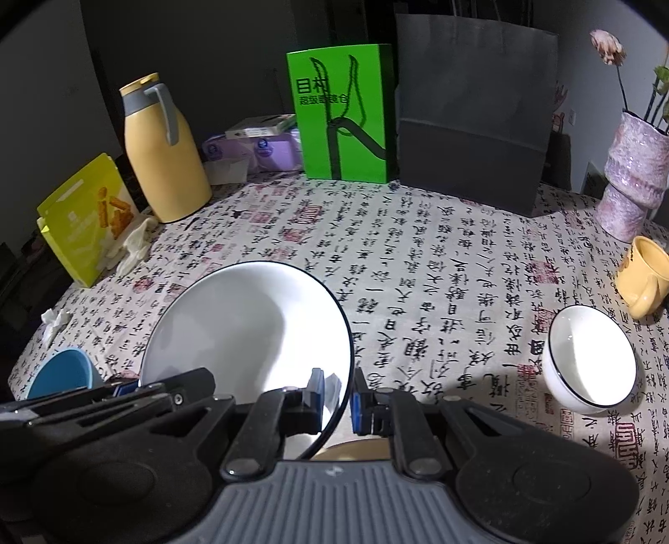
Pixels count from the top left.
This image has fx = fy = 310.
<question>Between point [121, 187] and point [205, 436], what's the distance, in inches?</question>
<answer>Approximately 27 inches.</answer>
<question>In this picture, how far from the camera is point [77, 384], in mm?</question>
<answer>That's 301 millimeters.</answer>
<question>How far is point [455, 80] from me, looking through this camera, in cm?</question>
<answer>Looks like 36 centimeters.</answer>
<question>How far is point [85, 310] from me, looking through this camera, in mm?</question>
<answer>Maybe 429 millimeters.</answer>
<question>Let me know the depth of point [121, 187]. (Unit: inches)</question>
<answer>About 20 inches from the camera.</answer>
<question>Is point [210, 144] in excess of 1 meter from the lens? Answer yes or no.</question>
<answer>no</answer>
